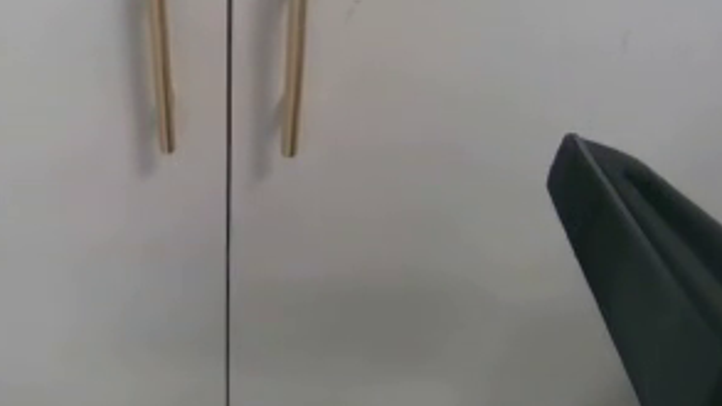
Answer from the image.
(1) camera to the spot at (481, 225) distance pls
Answer in centimetres. Reply in plain English.
Solution: Measured from the camera, the spot at (481, 225) is 60.4 cm away.
(2) Estimate the true distance between the spot at (235, 343) and the spot at (72, 298). Answer in centimetres. Reply in plain English.
Solution: Between the spot at (235, 343) and the spot at (72, 298), the distance is 14.4 cm.
(3) Estimate the distance that separates the spot at (259, 380) and the spot at (20, 158). Answer in centimetres. Reply in plain English.
Solution: The segment joining the spot at (259, 380) and the spot at (20, 158) has a length of 31.6 cm.
(4) which is nearer, the spot at (294, 116) or the spot at (259, 380)
Reply in plain English.
Solution: The nearer to the camera, of the spot at (294, 116) and the spot at (259, 380), is the spot at (294, 116).
(5) I'd like the distance from the camera to the spot at (72, 298). Answer in centimetres. Reply in plain English.
Solution: The estimated depth of the spot at (72, 298) from the camera is 62.5 cm.
(6) Find the distance between the spot at (20, 158) and the camera. Answer in centimetres. Reply in plain English.
Solution: The scene depth at the spot at (20, 158) is 51.8 cm.
(7) Which object, the spot at (235, 343) or the spot at (181, 131), has more distance to the camera? Reply in plain English.
Solution: Between the spot at (235, 343) and the spot at (181, 131), the greater distance from the camera belongs to the spot at (235, 343).
(8) Distance from the spot at (181, 131) to the spot at (481, 225) in centimetres? Reply in plain English.
Solution: A string stretched from the spot at (481, 225) to the spot at (181, 131) would measure 22.7 cm.
